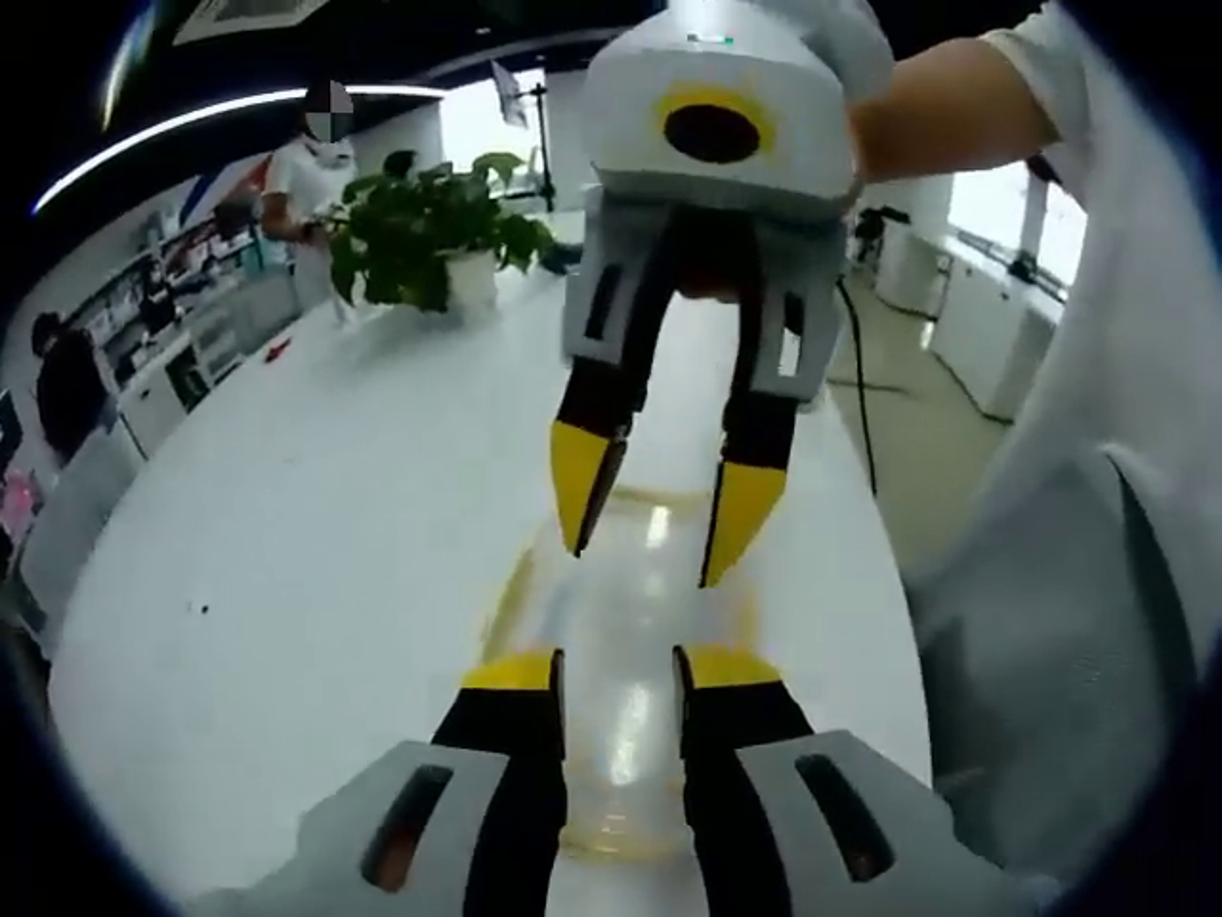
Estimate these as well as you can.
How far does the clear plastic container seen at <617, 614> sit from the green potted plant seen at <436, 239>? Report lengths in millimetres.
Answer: 550
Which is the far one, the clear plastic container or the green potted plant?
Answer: green potted plant
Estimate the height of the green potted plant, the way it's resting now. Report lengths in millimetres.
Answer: 256
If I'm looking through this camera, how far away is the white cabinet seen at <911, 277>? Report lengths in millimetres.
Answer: 2550
